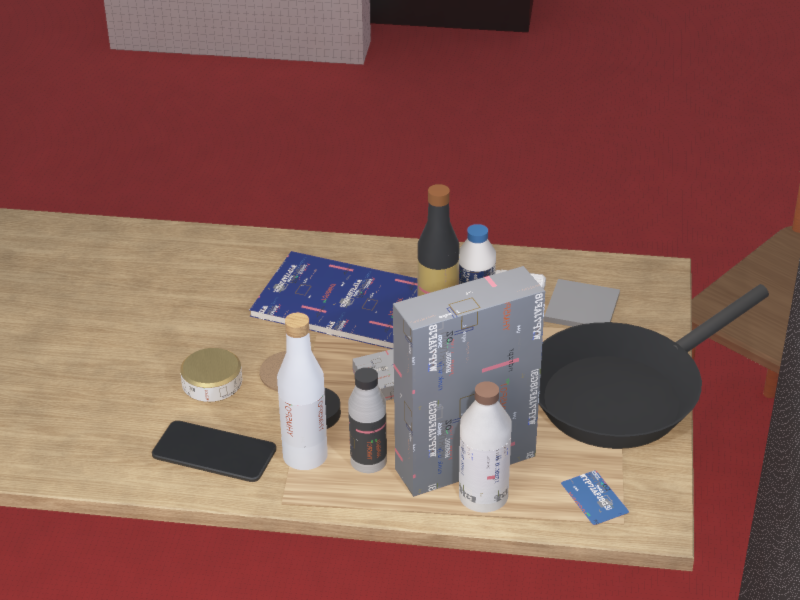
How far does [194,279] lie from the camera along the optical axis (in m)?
2.46

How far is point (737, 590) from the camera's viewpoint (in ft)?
10.40

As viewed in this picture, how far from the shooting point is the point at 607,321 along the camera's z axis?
7.703 feet

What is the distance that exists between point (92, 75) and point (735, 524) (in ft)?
8.09

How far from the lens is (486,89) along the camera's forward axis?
15.430 feet

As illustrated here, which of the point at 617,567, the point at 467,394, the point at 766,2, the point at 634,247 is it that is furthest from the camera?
the point at 766,2

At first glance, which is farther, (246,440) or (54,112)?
(54,112)

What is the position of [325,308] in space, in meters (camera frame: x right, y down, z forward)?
(-0.111, 0.013, 2.373)

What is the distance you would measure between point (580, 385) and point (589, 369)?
3.8cm

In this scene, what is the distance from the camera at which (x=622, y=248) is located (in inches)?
160.44

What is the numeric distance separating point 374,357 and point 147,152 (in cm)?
233.9

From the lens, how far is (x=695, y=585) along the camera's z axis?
318.1 centimetres

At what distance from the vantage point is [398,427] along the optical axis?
2.06m

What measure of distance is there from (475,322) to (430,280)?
353 mm

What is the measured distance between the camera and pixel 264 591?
317.9 cm

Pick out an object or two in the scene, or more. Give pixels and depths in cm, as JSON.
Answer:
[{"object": "bottle", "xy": [301, 399], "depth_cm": 204.5}, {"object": "pan", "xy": [625, 378], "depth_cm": 225.6}]

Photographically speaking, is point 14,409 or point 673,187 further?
point 673,187

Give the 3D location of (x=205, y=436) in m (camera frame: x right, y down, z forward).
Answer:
(-0.263, 0.185, 2.167)
